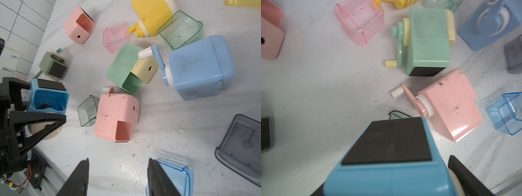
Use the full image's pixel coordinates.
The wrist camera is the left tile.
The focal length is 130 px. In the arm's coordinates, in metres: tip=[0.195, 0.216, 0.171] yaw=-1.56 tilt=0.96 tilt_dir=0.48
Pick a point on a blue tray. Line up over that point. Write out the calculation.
Blue tray: pixel (175, 176)
Spot straight below the gripper: (172, 154)
Gap right in the picture ≈ 0.002 m
Gap up in the picture ≈ -0.028 m
Picture right, in the arm's axes = (cos(yaw), sin(yaw)) = (cos(-1.56), sin(-1.56)) = (0.011, -1.000)
Picture up, in the arm's axes = (-sin(yaw), cos(yaw)) = (1.000, 0.011)
Move = gap right × picture right + gap up × picture up = 0.002 × (0.011, -1.000) + (-0.028) × (1.000, 0.011) = (-0.028, -0.002) m
Goal = tip + move = (0.195, 0.216) + (-0.028, -0.002) = (0.167, 0.214) m
Length of the move = √((-0.028)² + (-0.002)²) = 0.028 m
Lined up before the move (within 0.02 m)? 0.028 ≥ 0.02, so no
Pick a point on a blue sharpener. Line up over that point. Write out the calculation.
Blue sharpener: pixel (47, 94)
Spot straight below the gripper: (172, 154)
Gap right in the picture ≈ -0.163 m
Gap up in the picture ≈ 0.087 m
Picture right, in the arm's axes = (cos(yaw), sin(yaw)) = (cos(-1.56), sin(-1.56)) = (0.011, -1.000)
Picture up, in the arm's axes = (-sin(yaw), cos(yaw)) = (1.000, 0.011)
Move = gap right × picture right + gap up × picture up = -0.163 × (0.011, -1.000) + 0.087 × (1.000, 0.011) = (0.085, 0.164) m
Goal = tip + move = (0.195, 0.216) + (0.085, 0.164) = (0.280, 0.380) m
Length of the move = √(0.085² + 0.164²) = 0.185 m
Lined up before the move (within 0.02 m)? 0.185 ≥ 0.02, so no
